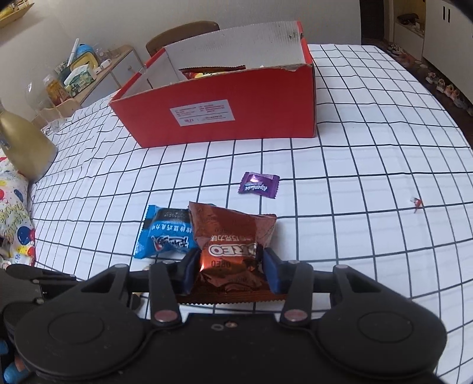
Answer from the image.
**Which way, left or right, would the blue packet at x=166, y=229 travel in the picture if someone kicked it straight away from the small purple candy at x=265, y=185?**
Left

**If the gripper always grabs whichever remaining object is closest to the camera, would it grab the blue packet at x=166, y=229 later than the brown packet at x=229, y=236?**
Yes

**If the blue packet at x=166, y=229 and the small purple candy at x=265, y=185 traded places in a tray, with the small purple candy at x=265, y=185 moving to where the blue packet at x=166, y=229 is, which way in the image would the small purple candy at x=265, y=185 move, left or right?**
Left

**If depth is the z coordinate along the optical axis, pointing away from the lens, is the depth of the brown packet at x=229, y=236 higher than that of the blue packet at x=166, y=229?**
No

